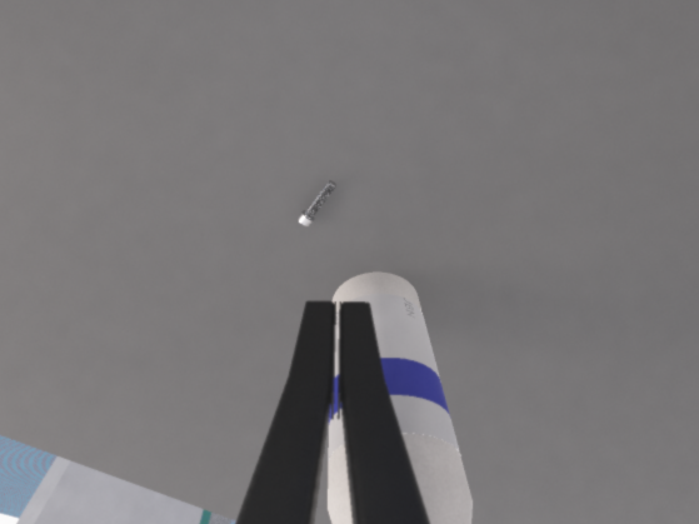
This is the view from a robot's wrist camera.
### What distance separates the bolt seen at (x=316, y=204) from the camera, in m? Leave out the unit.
0.136

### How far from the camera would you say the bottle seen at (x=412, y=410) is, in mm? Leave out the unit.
112

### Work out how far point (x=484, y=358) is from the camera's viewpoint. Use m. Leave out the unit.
0.211

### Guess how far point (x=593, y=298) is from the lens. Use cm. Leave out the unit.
18.1

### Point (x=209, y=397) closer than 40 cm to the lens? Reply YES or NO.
YES.

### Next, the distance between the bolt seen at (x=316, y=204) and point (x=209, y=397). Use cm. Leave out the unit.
17.5

